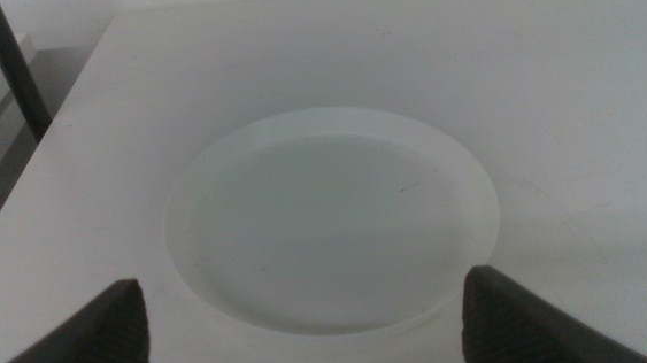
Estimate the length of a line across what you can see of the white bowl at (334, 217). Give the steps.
Physical size ~ 18.4 cm
Edge pixels: (167, 221), (498, 221)
Apparent size = 498 - 167 = 331 px
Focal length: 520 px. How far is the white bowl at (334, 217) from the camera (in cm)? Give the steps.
Distance = focal length * physical size / apparent size = 520 * 18.4 / 331 = 28.9 cm
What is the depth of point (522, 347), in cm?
9.3
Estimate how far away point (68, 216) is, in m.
0.334
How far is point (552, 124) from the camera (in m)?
0.359
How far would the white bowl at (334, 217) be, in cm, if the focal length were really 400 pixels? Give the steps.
Distance = focal length * physical size / apparent size = 400 * 18.4 / 331 = 22.2 cm
